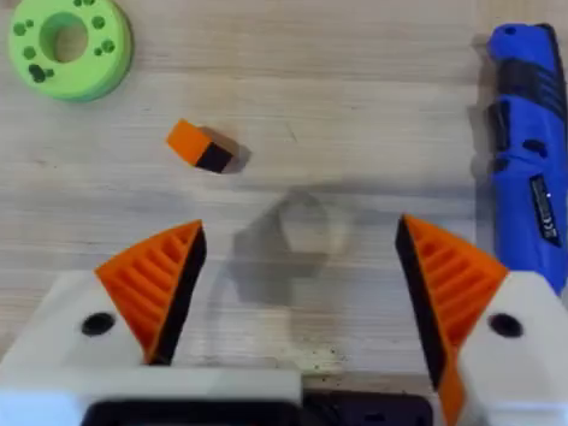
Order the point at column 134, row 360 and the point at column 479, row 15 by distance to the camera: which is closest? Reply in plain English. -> I'd say the point at column 134, row 360.
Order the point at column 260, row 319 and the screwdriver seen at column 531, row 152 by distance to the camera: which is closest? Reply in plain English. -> I'd say the screwdriver seen at column 531, row 152.
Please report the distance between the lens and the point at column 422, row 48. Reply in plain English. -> It's roughly 34.1 cm from the lens.
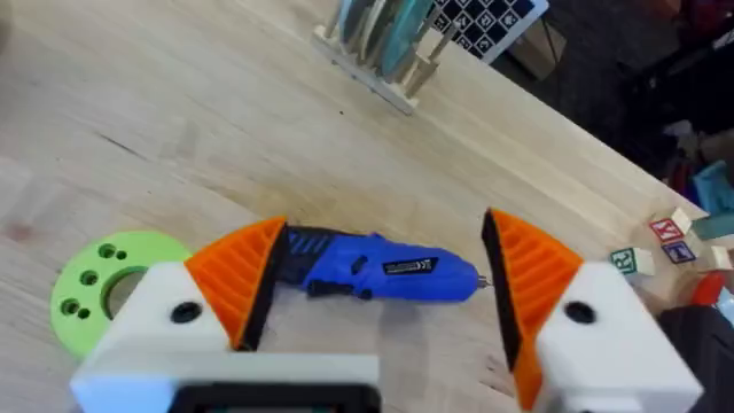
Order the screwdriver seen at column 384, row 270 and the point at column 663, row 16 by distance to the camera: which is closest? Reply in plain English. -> I'd say the screwdriver seen at column 384, row 270.
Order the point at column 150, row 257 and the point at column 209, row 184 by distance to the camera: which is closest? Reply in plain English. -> I'd say the point at column 150, row 257.
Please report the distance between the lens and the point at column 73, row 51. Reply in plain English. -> It's roughly 32.8 cm from the lens.
